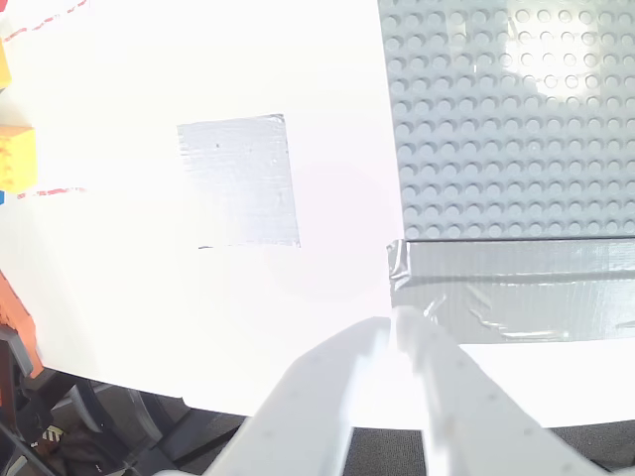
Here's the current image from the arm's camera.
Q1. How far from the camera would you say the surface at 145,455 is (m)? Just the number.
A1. 0.285

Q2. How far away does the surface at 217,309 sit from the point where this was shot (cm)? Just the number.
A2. 25.4

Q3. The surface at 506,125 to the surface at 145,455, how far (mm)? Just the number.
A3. 277

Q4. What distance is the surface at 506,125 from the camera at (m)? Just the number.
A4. 0.188

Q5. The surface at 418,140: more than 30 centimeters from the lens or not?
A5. no

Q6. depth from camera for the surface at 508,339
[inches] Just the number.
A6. 8.7

